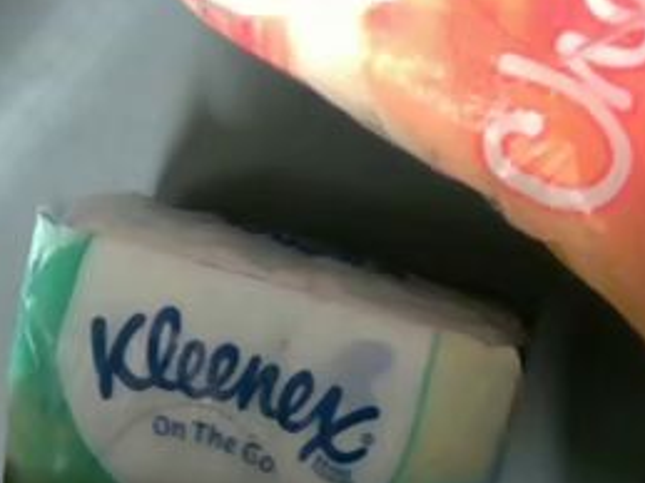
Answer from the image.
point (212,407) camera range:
74 millimetres
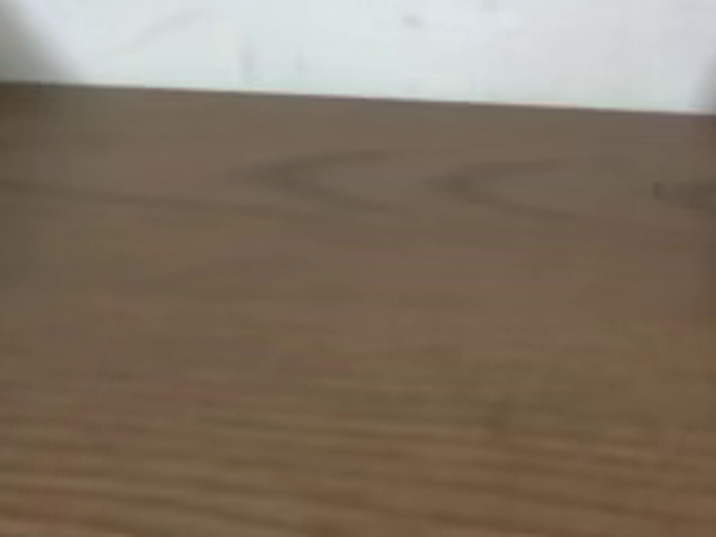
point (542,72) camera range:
600 millimetres
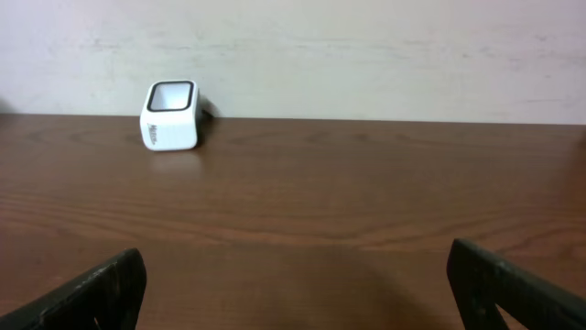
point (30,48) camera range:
563 millimetres
